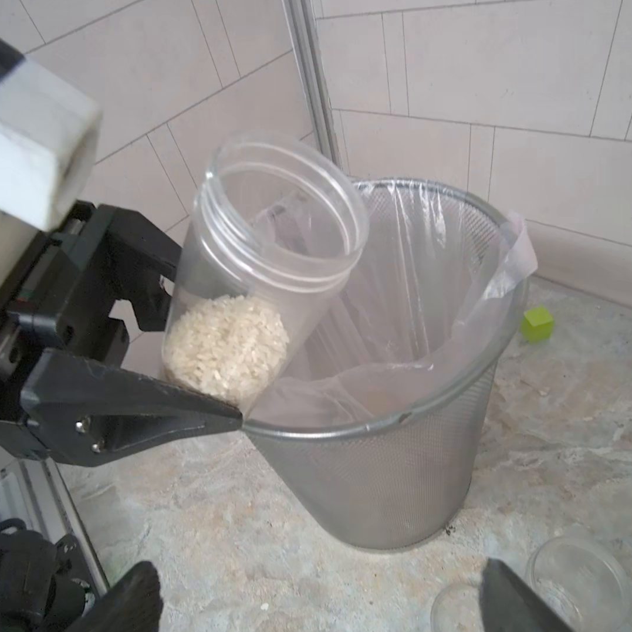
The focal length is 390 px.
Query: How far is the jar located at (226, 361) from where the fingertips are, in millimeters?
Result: 99
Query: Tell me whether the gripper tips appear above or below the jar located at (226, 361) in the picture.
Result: below
